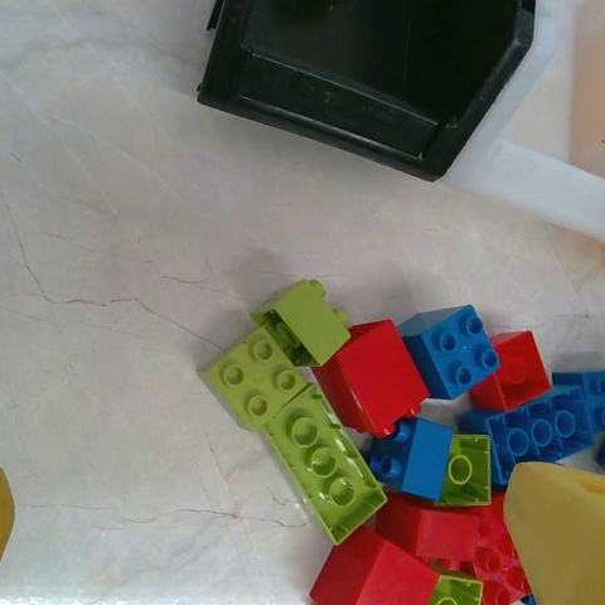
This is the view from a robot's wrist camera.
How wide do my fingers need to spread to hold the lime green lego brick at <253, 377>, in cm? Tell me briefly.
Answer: Somewhere near 3.1cm.
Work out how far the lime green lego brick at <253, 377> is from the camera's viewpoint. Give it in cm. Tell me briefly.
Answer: 20.5cm from the camera.
